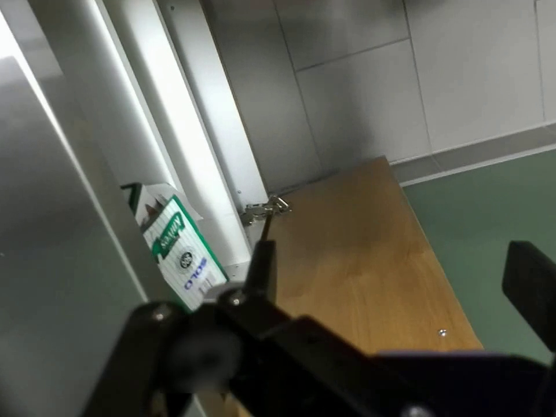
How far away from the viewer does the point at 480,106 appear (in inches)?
42.50

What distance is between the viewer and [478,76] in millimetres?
1050

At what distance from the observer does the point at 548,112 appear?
3.517ft

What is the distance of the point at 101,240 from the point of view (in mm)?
322

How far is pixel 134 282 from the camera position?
0.33 metres

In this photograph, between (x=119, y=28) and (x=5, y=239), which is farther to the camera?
(x=119, y=28)

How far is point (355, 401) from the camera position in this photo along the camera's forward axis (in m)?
0.07

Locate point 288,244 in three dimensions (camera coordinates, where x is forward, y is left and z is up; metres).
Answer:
(0.831, -0.021, -0.070)

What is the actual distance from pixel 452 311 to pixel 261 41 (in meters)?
0.82

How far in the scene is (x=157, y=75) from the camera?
712mm

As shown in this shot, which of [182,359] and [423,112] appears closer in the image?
[182,359]

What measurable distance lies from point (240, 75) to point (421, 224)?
592 millimetres

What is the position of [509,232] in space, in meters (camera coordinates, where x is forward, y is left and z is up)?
(0.725, -0.410, -0.043)

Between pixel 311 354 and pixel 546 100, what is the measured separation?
48.63 inches

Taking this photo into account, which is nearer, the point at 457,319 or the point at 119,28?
the point at 457,319

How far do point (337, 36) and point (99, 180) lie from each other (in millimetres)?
867

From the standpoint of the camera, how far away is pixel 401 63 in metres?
1.05

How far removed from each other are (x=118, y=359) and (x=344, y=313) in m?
0.50

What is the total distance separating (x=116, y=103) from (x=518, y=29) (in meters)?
0.96

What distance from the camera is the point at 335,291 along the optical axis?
62.0cm

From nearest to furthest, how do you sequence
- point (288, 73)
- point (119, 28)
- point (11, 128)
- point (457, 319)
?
point (11, 128) → point (457, 319) → point (119, 28) → point (288, 73)

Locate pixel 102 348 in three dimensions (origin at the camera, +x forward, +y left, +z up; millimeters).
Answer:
(348, 138, -111)

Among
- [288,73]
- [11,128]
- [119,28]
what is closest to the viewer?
[11,128]
